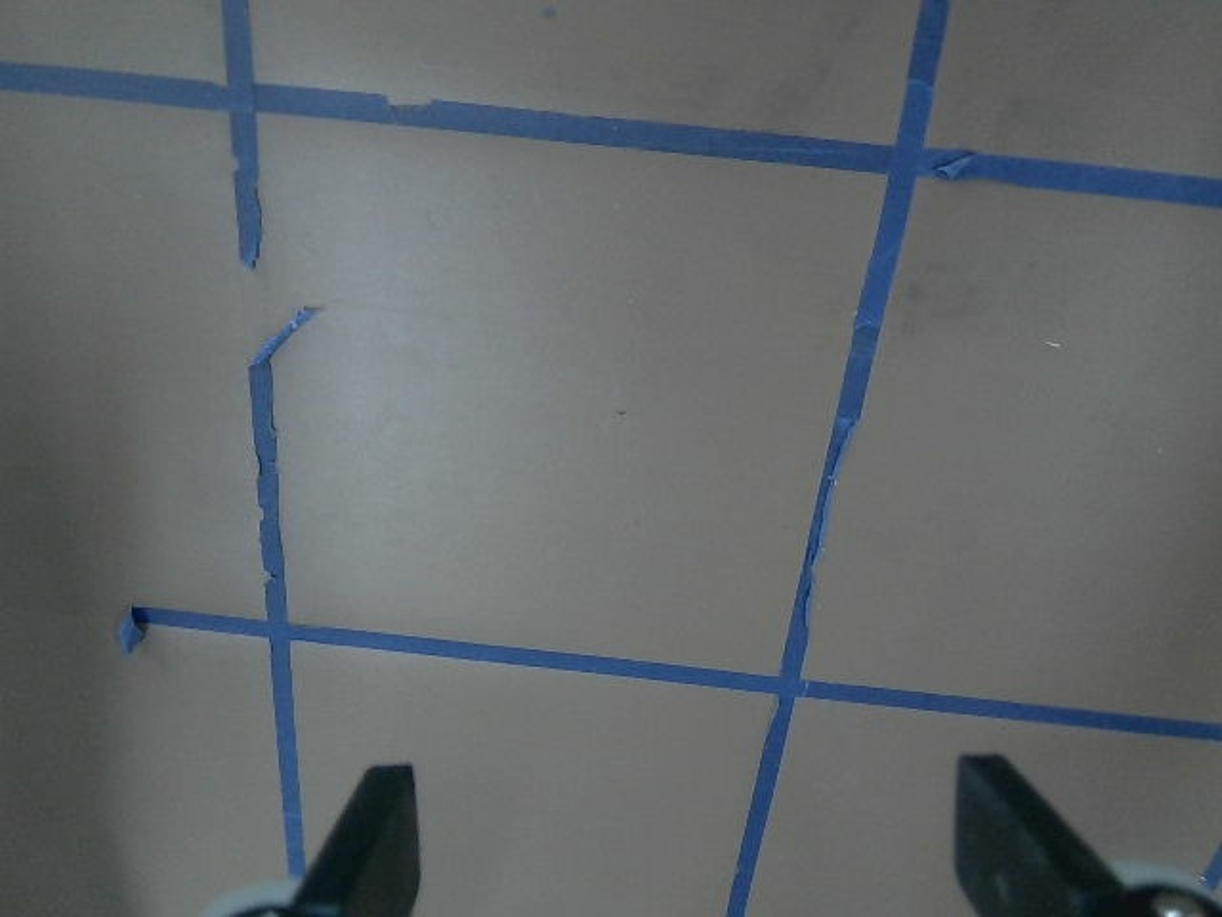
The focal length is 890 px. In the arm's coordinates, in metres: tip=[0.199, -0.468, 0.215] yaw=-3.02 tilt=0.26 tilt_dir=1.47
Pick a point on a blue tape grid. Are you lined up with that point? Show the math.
Blue tape grid: at (243, 96)
Where the gripper would land: (675, 415)
Offset right in the picture ≈ -0.157 m
Offset up in the picture ≈ 0.127 m
Picture right, in the arm's axes = (cos(yaw), sin(yaw)) = (cos(-3.02), sin(-3.02)) = (-0.993, -0.121)
Picture up, in the arm's axes = (-sin(yaw), cos(yaw)) = (0.121, -0.993)
Move = offset right × picture right + offset up × picture up = -0.157 × (-0.993, -0.121) + 0.127 × (0.121, -0.993) = (0.171, -0.107) m
Target = tip + move = (0.199, -0.468) + (0.171, -0.107) = (0.370, -0.575) m
Distance to move = √(0.171² + (-0.107)²) = 0.202 m
Lined up (within 0.02 m)? 0.202 ≥ 0.02, so no
